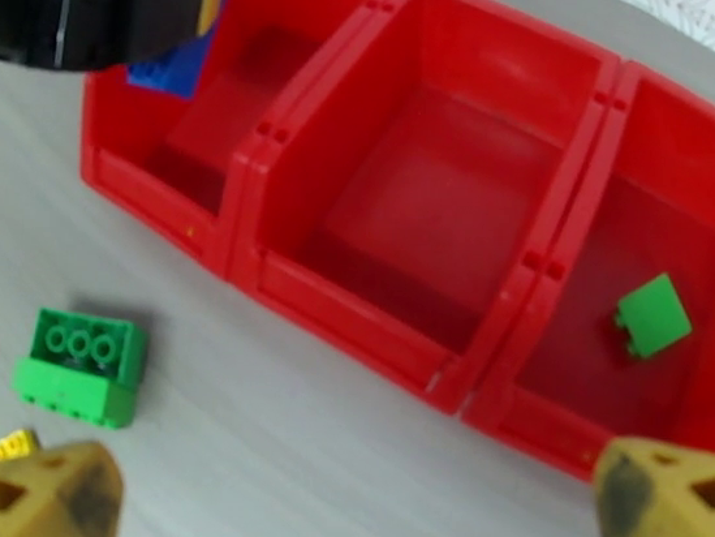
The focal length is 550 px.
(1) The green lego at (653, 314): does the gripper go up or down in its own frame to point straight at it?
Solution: down
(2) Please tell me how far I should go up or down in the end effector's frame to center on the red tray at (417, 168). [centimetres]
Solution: down: 3.4
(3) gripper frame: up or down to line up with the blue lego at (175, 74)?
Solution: up
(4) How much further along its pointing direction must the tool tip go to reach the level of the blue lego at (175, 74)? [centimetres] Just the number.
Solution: 17.8
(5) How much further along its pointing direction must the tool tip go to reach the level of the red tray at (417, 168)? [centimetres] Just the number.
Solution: 22.4
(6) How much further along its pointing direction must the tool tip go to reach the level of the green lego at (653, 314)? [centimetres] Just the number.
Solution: 12.4
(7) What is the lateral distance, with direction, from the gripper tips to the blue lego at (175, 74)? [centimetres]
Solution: left: 8.9
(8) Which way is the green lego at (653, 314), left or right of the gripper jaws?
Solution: right
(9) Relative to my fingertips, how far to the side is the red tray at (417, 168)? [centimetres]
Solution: right: 2.7
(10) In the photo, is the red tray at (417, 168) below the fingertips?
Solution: no
